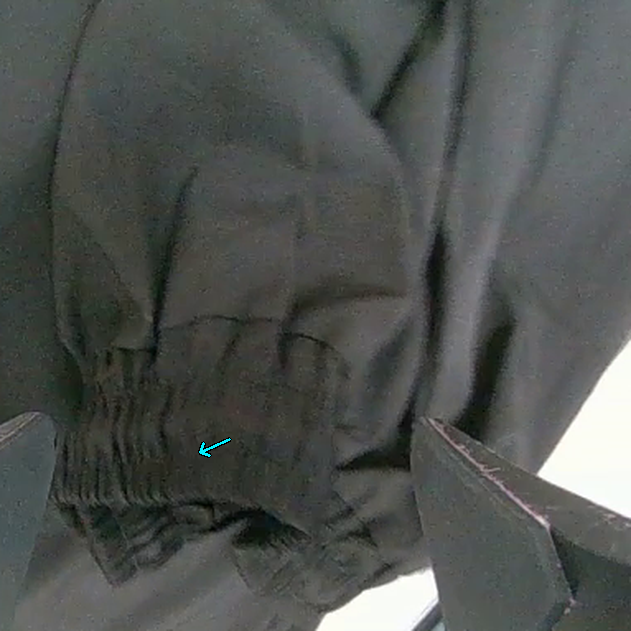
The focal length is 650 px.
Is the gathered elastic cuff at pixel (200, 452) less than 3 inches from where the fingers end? yes
